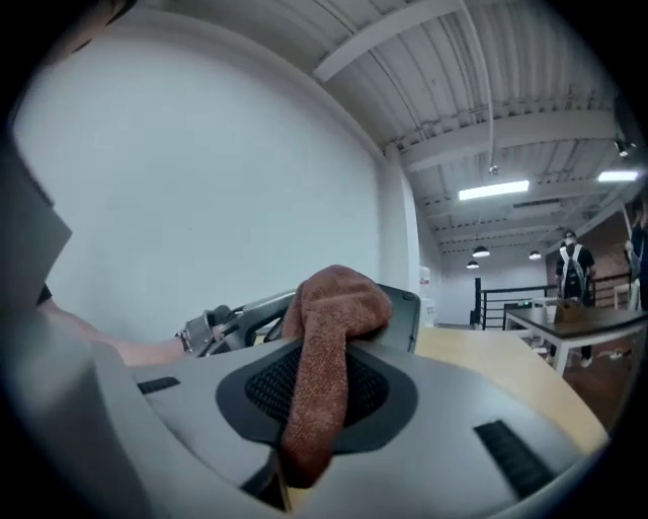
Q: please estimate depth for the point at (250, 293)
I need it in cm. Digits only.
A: 63.9
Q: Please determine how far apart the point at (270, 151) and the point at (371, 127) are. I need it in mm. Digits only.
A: 1673
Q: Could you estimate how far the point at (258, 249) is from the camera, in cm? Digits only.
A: 68.4
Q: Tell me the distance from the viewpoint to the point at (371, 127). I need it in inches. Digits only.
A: 62.2
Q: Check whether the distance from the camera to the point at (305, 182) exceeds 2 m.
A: No
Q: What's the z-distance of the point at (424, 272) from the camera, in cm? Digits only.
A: 195.4
